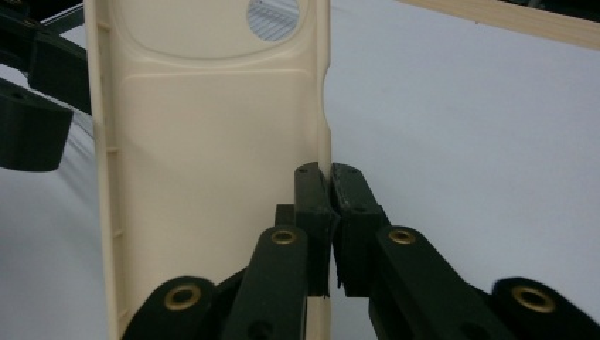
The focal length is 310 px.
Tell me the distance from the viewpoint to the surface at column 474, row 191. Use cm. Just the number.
20.2
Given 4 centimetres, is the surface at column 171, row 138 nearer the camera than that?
Nope
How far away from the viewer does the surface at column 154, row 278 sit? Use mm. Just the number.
102
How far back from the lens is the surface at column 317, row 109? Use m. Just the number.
0.095
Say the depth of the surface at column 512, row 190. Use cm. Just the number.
20.0
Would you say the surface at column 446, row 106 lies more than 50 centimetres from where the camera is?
Nope
